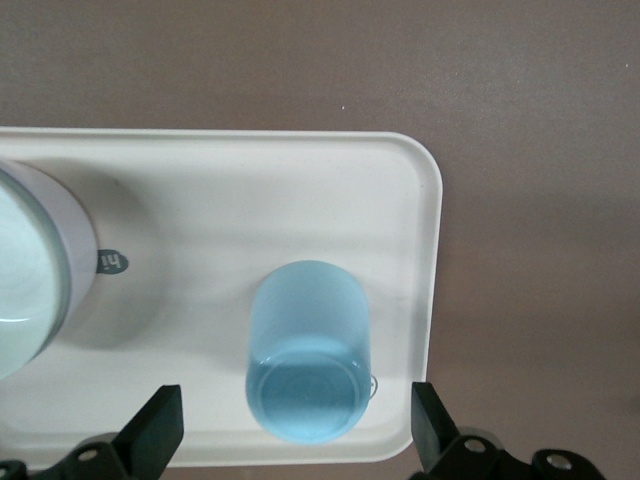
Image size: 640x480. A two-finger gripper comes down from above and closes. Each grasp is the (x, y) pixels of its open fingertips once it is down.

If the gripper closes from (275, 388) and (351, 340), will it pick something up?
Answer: No

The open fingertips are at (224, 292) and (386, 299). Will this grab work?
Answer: No

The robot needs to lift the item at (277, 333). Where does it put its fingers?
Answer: [[229, 351], [386, 344]]

